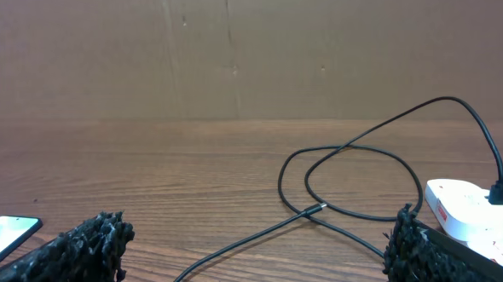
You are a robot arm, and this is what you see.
According to the wrist camera, the phone @ (12,229) sits relative to the claw's center line at 20.2 centimeters down.
Measured at the fingertips, my distance to the connector @ (499,192) is 28.7 centimeters.
The camera sees the phone @ (12,229) at a depth of 36.2 centimeters.
